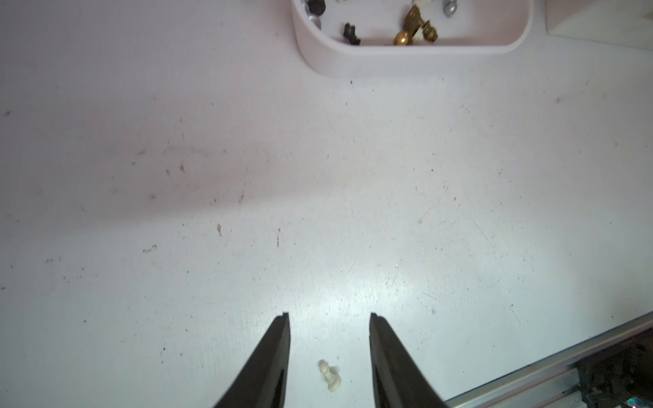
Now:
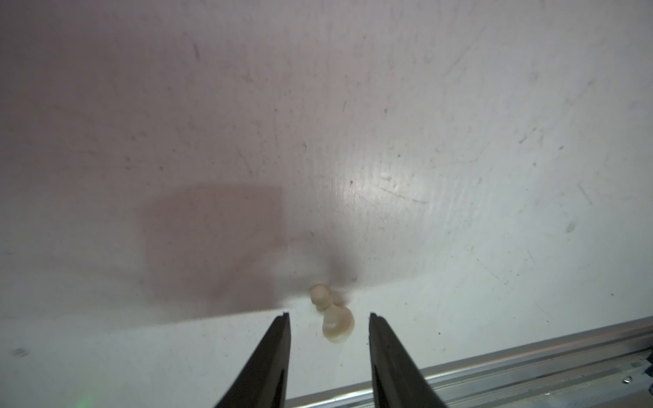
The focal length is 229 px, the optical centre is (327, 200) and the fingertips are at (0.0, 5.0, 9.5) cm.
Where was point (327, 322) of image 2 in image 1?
[328, 381]
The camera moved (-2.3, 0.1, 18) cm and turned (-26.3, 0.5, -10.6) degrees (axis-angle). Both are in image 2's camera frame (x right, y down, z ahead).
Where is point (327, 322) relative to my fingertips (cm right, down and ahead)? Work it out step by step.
Match in image 1: (328, 381)
Lens distortion: small, but non-square pixels can throw off triangulation
Estimated depth ≈ 10.4 cm
Right of the camera ≈ 0.0 cm
Down from the camera ≈ 5.2 cm
Offset = (right, down, depth) - fingertips = (0.0, 5.2, 10.4) - (0.0, 5.0, 9.5) = (0.0, 0.2, 0.9) cm
Between the fingers? maybe
